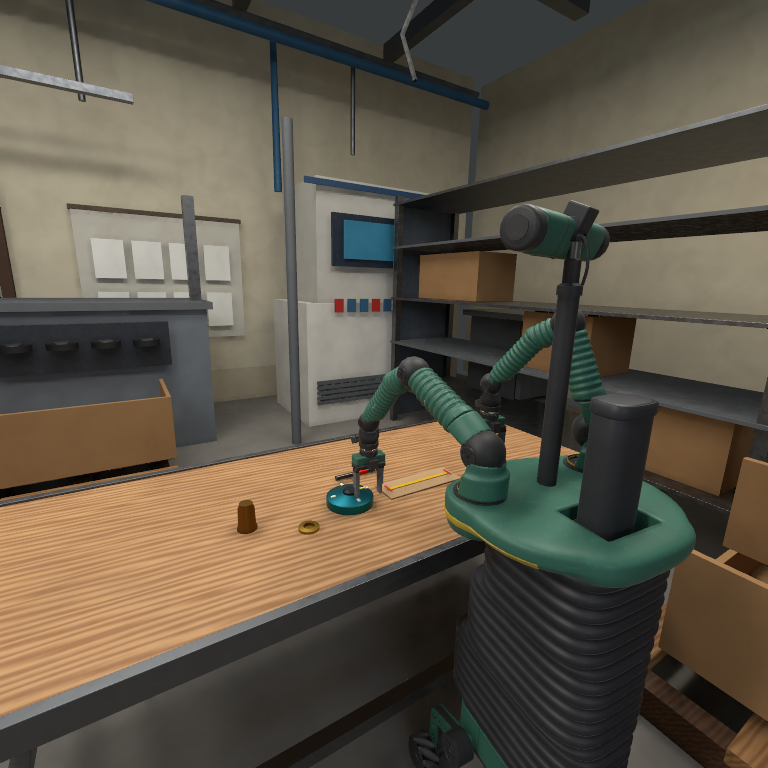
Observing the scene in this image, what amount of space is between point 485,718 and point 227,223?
5.536 meters

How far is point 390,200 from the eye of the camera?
4824 millimetres

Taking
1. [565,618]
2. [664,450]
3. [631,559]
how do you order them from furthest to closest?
1. [664,450]
2. [565,618]
3. [631,559]

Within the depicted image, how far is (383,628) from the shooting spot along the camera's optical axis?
202.6 centimetres

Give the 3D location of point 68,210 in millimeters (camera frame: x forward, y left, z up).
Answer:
(4489, 3386, 1862)

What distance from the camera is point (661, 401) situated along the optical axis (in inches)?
98.15

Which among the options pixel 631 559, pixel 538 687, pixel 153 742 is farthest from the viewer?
pixel 153 742

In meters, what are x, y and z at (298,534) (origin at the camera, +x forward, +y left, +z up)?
(1.318, 0.269, -0.474)

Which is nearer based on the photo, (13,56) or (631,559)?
(631,559)

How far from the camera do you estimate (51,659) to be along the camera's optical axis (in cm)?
87.0

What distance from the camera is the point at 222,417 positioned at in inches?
200.41

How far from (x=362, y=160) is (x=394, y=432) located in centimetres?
524.2

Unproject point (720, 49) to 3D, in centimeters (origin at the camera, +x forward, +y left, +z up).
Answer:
(436.6, -351.2, 349.2)

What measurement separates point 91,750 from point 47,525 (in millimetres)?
854

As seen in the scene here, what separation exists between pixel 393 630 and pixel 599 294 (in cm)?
531.0

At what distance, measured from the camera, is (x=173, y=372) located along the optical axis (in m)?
3.994

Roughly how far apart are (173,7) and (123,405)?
378.8cm

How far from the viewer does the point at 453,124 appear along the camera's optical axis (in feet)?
22.279

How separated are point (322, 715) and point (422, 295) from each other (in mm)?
3782

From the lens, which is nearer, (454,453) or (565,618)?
(565,618)

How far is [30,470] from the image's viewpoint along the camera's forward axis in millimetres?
2831

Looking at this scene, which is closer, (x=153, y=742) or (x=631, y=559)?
(x=631, y=559)

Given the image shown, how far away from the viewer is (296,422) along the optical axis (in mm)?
4237
